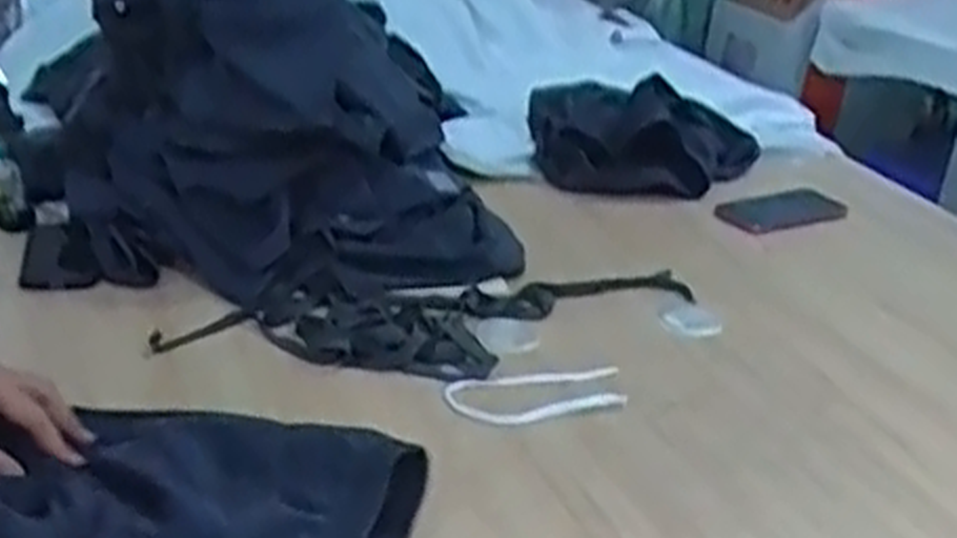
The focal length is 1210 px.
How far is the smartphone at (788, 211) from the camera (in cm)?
146.5
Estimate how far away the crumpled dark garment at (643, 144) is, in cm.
157.9
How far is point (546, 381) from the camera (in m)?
1.06
